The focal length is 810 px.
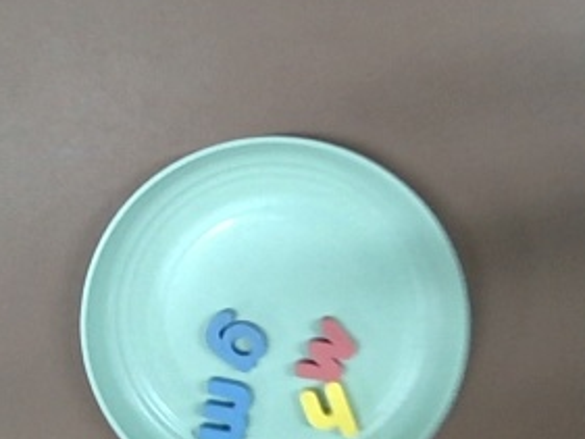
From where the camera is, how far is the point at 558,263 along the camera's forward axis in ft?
1.427

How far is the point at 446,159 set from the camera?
427 mm

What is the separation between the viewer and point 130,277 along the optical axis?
1.383 feet

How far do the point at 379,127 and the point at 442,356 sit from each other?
0.124 m

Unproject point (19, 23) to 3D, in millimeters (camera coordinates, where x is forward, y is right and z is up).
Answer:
(415, -140, 100)

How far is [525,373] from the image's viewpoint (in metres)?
0.443

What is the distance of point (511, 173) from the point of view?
1.405ft

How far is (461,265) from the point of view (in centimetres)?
43.4

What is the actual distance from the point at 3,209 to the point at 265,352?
0.523 feet

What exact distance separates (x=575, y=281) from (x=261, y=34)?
8.41 inches

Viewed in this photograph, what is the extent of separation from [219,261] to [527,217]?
16.6 centimetres

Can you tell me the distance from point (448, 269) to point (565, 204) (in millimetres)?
76

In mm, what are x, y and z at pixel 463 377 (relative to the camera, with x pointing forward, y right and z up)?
(443, 94, -88)

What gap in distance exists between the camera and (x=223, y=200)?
0.419 meters

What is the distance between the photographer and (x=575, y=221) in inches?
17.00

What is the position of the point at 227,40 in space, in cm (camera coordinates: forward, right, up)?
(41.8, -3.3, 9.2)

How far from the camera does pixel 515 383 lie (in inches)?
17.48

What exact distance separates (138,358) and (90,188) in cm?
9.4
